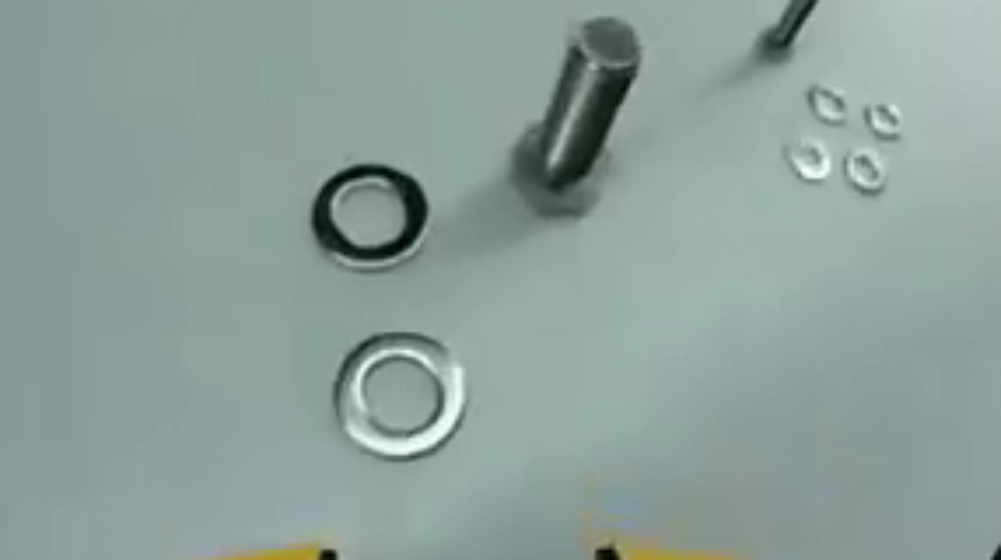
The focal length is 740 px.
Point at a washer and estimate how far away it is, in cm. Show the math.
Location: (390, 351)
Opposite edges: (334, 397), (463, 397)
Apparent span = 463 - 334 = 129 px
Physical span ≈ 3.6 cm
Distance = focal length · physical span / apparent span = 740 · 3.6 / 129 = 20.7 cm
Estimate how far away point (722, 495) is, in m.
0.20
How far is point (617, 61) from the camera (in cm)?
18.0
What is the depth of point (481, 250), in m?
0.23
